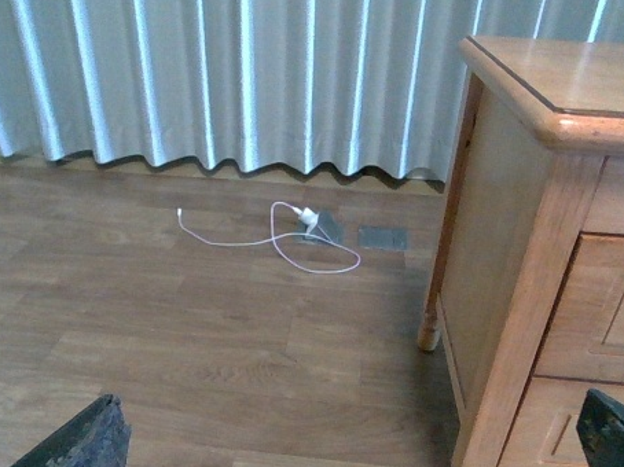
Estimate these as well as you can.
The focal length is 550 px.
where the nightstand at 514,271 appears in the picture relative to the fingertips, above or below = above
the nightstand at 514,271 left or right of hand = right
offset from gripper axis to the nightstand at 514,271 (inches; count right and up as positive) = [7, -6]
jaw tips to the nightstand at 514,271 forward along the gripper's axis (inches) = 14
